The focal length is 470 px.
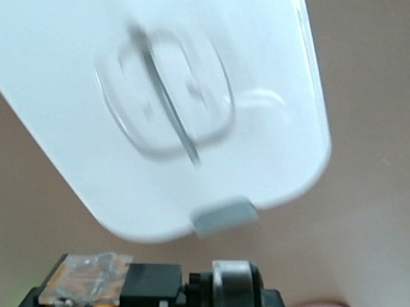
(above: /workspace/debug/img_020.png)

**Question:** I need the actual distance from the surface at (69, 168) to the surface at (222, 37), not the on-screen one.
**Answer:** Somewhere around 176 mm.

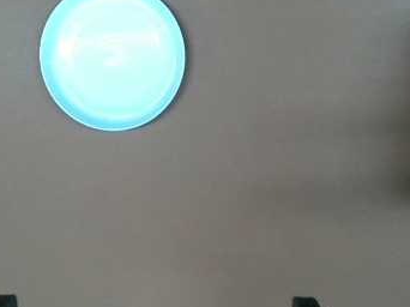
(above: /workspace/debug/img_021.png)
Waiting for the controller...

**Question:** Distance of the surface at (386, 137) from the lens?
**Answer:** The depth is 602 mm.

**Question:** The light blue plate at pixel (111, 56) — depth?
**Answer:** That's 585 mm.

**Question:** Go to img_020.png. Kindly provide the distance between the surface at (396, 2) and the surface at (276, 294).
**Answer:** That's roughly 457 mm.

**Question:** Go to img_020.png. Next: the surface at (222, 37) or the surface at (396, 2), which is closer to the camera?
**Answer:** That would be the surface at (222, 37).

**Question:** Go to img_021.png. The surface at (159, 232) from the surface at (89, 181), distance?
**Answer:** 117 mm

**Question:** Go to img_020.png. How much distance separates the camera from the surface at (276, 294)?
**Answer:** The depth is 154 mm.

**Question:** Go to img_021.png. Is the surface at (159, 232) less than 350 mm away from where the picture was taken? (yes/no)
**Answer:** No.

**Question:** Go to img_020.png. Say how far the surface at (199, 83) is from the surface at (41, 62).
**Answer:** 120 mm

